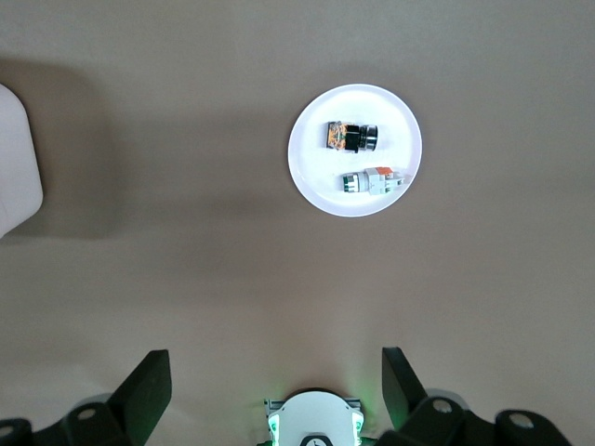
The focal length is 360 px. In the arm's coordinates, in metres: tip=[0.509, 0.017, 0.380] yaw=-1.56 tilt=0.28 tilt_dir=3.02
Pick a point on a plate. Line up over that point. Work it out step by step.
Plate: pixel (319, 167)
Going straight down, the gripper lands at: (298, 166)
Error right in the image ≈ 0.029 m
Error up in the image ≈ -0.004 m
Image right, in the arm's axes = (cos(yaw), sin(yaw)) = (cos(-1.56), sin(-1.56)) = (0.011, -1.000)
Image up, in the arm's axes = (-sin(yaw), cos(yaw)) = (1.000, 0.011)
Move = error right × image right + error up × image up = 0.029 × (0.011, -1.000) + (-0.004) × (1.000, 0.011) = (-0.004, -0.029) m
Goal = tip + move = (0.509, 0.017) + (-0.004, -0.029) = (0.505, -0.012) m
Distance to move = √((-0.004)² + (-0.029)²) = 0.029 m
Already lined up (within 0.02 m)? 0.029 ≥ 0.02, so no
